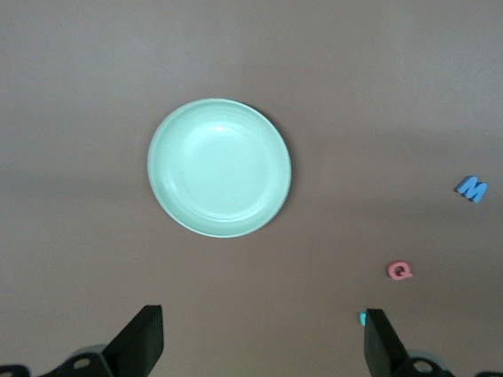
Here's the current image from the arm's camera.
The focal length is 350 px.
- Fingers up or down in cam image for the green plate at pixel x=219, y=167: up
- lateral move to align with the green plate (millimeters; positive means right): -89
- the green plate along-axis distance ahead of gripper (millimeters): 348
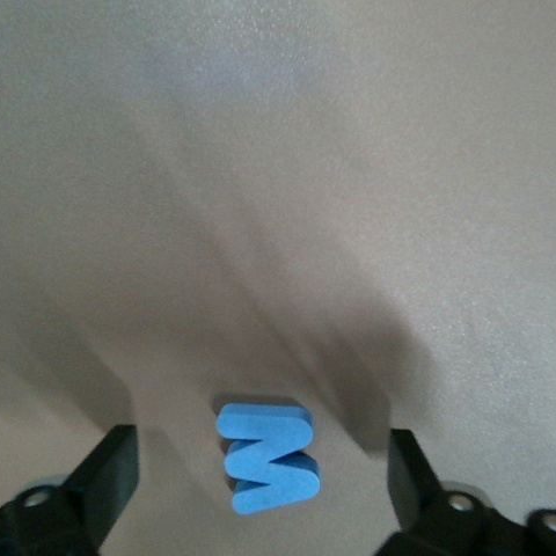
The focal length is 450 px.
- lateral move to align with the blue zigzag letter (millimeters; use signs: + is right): 4
